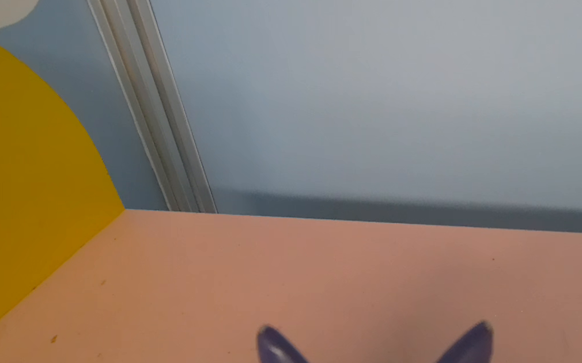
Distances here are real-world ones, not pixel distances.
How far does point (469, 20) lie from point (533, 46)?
4.6cm

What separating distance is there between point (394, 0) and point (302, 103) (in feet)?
0.370

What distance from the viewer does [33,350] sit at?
0.191 metres

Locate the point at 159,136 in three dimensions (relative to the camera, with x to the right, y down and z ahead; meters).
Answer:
(-0.122, -0.039, 0.420)

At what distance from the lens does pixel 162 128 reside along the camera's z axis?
41.3cm

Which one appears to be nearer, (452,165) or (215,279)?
(215,279)

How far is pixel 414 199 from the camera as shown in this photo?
338 millimetres

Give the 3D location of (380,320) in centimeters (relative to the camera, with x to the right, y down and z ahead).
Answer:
(4.0, 5.7, 16.1)

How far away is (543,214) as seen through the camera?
285 mm

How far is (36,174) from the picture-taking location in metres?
0.228

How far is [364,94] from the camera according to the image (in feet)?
1.034

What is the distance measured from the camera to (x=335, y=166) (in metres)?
0.362

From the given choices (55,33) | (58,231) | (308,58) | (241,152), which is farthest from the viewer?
(241,152)

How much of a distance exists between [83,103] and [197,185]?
12.3 centimetres

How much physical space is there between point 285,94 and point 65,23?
17.3 cm

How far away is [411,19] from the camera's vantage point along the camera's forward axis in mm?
271

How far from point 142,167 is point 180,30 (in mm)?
133

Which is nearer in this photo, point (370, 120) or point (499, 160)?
point (499, 160)

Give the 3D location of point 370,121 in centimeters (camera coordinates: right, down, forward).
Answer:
(6.9, -4.6, 32.3)

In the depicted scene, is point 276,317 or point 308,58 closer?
point 276,317

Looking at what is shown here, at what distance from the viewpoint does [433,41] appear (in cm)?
27.0

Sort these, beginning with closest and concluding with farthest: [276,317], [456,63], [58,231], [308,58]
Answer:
[276,317]
[58,231]
[456,63]
[308,58]

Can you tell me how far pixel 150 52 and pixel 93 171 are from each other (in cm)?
16.5
